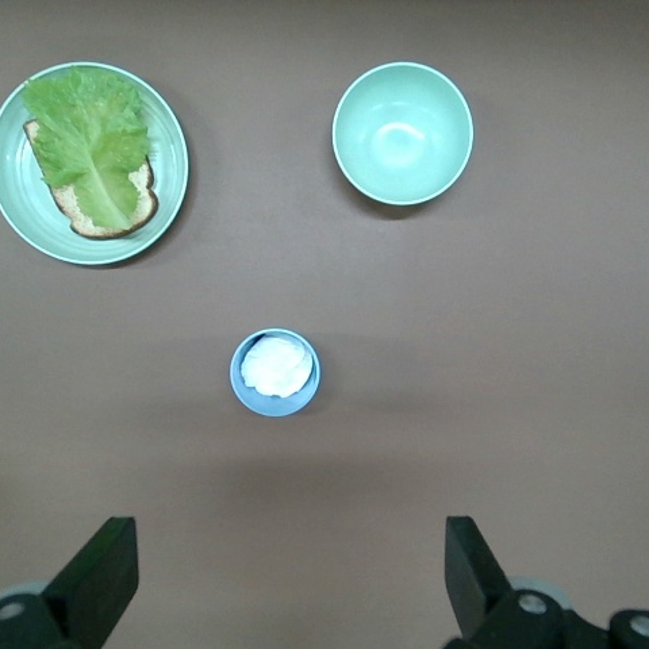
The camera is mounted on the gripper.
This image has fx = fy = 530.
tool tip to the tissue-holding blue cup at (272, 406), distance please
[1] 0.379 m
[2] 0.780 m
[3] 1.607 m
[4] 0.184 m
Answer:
1
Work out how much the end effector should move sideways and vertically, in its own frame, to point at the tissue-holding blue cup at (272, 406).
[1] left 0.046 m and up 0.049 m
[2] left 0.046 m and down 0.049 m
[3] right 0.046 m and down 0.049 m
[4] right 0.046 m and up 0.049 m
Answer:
2
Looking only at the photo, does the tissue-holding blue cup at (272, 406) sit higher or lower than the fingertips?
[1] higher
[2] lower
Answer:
1
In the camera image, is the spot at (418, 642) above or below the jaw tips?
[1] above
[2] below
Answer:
2
